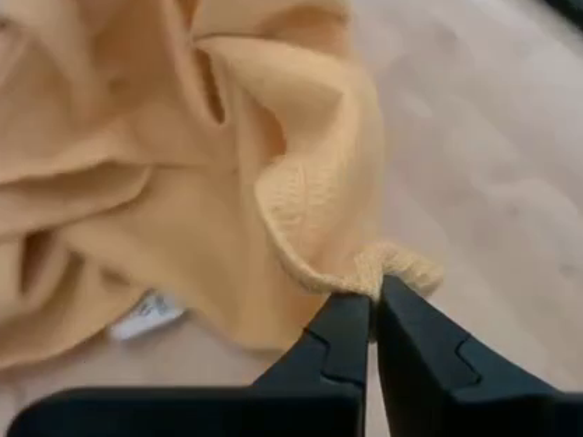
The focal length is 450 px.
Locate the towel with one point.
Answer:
(365, 263)

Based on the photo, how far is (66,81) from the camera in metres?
0.26

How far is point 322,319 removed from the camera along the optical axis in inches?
3.12

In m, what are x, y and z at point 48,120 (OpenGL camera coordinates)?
(-0.131, 0.053, -0.258)

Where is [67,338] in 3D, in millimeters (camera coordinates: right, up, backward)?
(-110, -59, -235)

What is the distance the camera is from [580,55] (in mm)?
372

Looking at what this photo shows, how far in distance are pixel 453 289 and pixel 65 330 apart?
209 mm

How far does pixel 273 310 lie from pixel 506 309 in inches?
5.33

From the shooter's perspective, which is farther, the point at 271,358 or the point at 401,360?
the point at 271,358

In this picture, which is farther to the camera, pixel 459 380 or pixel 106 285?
pixel 106 285

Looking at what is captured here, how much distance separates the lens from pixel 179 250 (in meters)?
0.25

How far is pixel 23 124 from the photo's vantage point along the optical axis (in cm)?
25.4

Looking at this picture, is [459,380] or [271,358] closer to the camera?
[459,380]

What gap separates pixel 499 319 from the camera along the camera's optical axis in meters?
0.25

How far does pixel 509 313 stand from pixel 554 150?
14.1 centimetres

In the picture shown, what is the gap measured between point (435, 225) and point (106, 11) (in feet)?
0.73

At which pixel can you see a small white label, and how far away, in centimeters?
(143, 316), 24.1 centimeters

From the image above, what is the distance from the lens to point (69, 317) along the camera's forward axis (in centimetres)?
24.0

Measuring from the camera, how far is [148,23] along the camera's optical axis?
25.3 cm
